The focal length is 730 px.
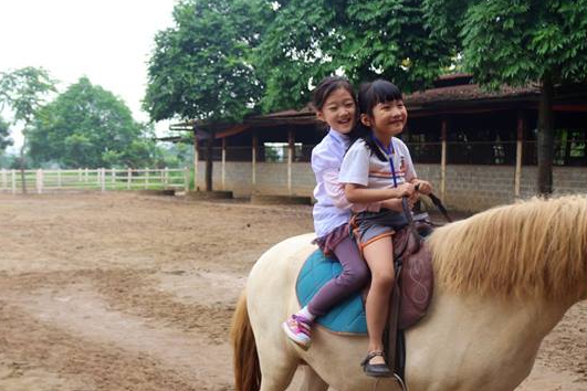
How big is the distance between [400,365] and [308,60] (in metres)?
18.2

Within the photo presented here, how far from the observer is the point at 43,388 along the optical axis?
5935mm

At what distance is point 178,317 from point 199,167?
26245mm

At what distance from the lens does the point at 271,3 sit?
22.2 metres

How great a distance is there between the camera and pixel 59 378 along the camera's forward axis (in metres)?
6.20

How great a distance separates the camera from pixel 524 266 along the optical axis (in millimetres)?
2865

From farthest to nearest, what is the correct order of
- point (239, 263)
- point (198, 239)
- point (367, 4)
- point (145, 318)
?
point (367, 4), point (198, 239), point (239, 263), point (145, 318)

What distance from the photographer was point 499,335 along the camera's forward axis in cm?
294

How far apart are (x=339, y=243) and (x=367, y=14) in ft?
52.7

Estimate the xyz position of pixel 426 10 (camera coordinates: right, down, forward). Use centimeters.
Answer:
(316, -440, 1720)

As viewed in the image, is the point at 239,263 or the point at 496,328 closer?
the point at 496,328

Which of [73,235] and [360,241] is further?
[73,235]

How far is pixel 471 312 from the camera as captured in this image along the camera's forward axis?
118 inches

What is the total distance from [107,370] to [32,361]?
81cm

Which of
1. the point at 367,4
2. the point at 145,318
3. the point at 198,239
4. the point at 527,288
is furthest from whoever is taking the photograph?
the point at 367,4

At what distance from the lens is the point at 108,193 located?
35.2 m

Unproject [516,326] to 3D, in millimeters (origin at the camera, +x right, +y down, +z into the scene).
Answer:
(929, 545, 2928)

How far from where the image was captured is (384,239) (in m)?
3.22

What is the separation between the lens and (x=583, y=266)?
279cm

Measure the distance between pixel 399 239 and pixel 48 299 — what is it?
288 inches

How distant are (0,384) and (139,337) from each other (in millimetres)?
1777

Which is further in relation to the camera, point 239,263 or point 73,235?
point 73,235

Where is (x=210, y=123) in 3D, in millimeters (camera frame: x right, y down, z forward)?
(-3420, -3012, 31034)
